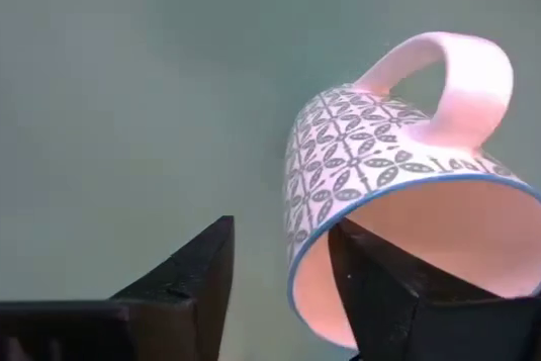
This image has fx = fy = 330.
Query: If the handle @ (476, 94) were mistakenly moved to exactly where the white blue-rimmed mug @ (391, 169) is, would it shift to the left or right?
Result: left
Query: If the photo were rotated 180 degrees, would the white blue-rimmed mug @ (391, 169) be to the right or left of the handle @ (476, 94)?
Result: right
